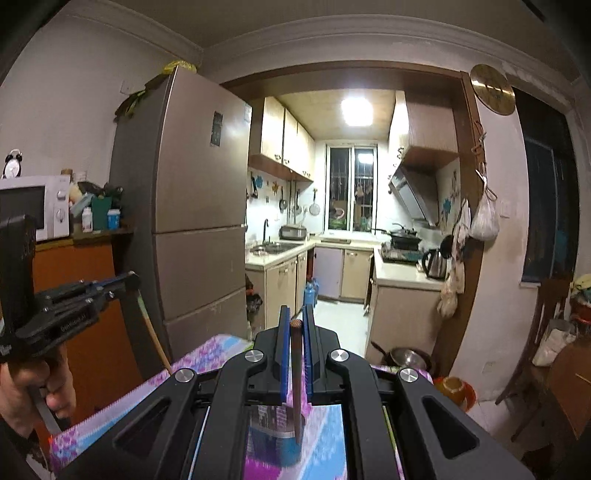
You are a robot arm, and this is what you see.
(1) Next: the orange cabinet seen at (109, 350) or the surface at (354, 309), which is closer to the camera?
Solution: orange cabinet seen at (109, 350)
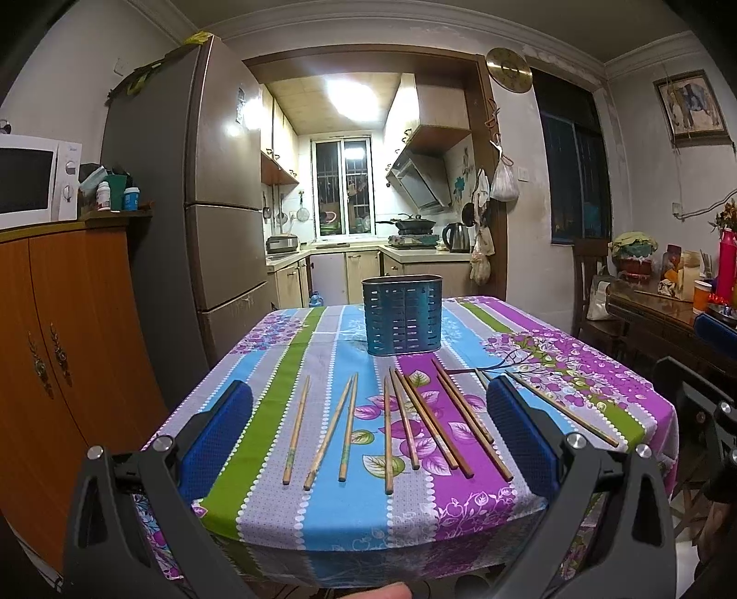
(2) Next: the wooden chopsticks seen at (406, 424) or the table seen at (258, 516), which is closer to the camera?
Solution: table
